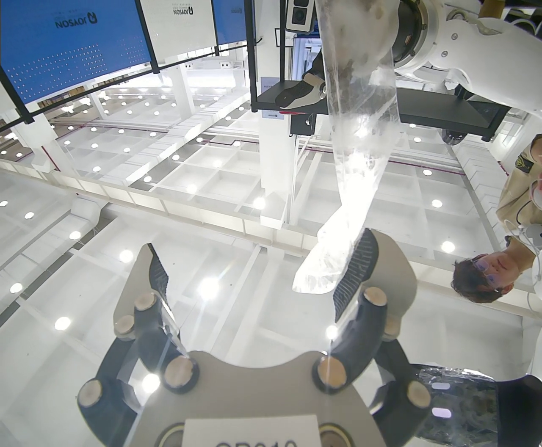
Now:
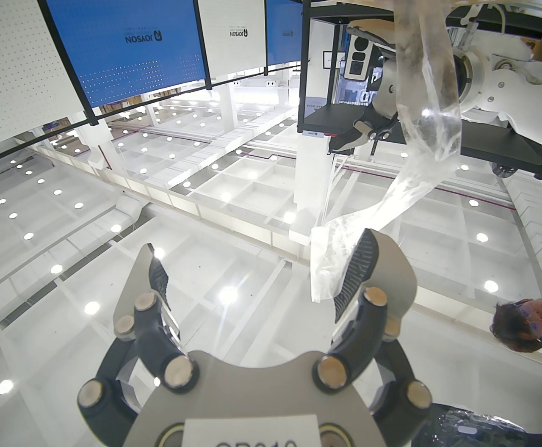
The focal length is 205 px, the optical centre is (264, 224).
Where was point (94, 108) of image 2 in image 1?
[27, 104]
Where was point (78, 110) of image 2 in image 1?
[10, 107]
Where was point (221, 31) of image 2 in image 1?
[163, 10]
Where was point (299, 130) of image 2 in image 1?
[253, 109]
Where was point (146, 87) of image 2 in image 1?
[88, 74]
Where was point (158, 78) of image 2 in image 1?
[100, 63]
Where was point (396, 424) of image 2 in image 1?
on the gripper
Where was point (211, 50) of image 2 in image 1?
[155, 30]
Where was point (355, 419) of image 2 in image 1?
on the gripper
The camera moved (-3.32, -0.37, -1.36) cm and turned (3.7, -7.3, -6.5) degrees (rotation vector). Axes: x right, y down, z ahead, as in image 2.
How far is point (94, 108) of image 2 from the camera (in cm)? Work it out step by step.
In image 1: (27, 104)
Lens distortion: too large to triangulate
Depth by eye ≈ 164.0 cm
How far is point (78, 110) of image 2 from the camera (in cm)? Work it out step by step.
In image 1: (10, 107)
Lens distortion: too large to triangulate
Depth by eye ≈ 154.7 cm
